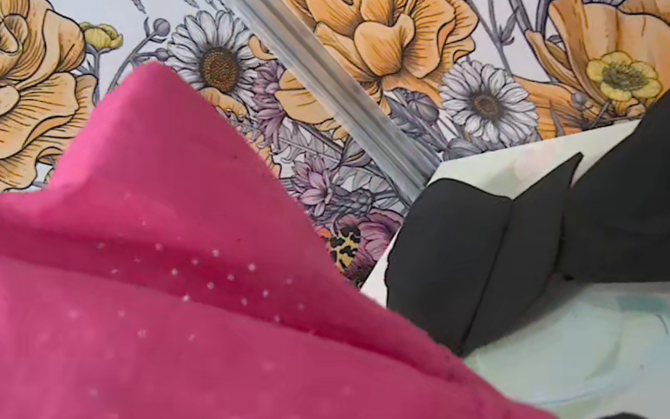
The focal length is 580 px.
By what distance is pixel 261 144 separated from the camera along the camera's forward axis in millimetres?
746

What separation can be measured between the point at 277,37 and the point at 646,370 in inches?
21.64

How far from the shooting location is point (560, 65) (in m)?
0.558

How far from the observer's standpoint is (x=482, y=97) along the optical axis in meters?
0.653

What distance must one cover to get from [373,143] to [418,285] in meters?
0.306

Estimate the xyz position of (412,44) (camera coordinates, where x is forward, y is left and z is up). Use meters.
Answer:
(0.655, -0.084, 0.164)

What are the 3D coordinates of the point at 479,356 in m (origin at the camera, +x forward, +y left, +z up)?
(0.497, -0.124, -0.120)

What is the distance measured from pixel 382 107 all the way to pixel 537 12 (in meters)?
0.273

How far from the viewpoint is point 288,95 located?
2.509ft

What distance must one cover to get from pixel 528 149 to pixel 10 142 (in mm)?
554

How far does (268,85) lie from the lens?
75.4 cm

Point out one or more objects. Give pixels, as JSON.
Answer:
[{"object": "pink crown cloth", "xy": [228, 369]}]

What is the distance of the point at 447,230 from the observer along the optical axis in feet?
1.759

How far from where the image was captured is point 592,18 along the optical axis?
50.4 cm

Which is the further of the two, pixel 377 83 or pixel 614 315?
pixel 377 83

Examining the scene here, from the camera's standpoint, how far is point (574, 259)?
422mm
